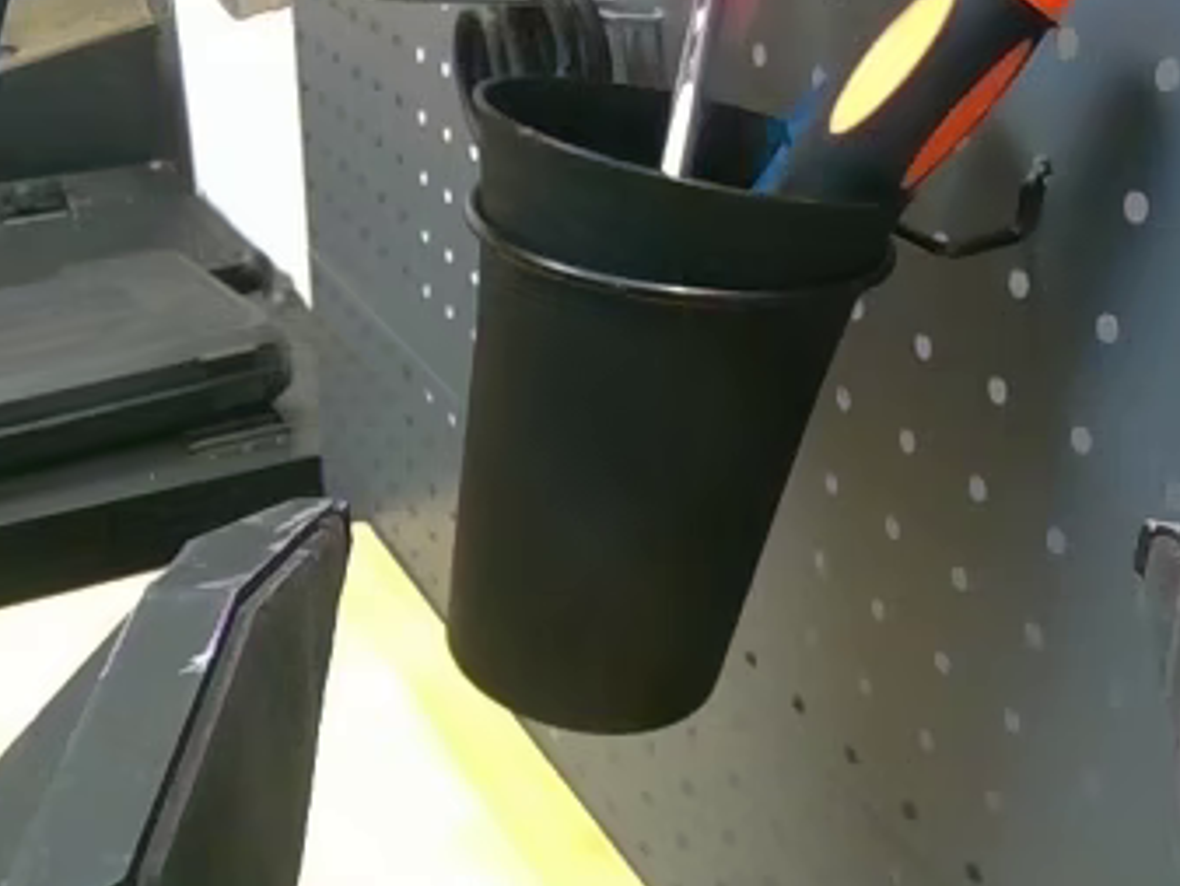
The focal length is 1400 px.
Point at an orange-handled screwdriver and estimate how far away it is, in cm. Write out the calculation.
Location: (978, 8)
Edges: (881, 32), (989, 111)
Size in pixels = √((989 - 881)² + (111 - 32)²) = 134 px
Actual size ≈ 2.3 cm
Distance = focal length · actual size / size in pixels = 1400 · 2.3 / 134 = 24.0 cm
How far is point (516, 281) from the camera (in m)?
0.248
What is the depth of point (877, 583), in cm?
35.2
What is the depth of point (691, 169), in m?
0.286
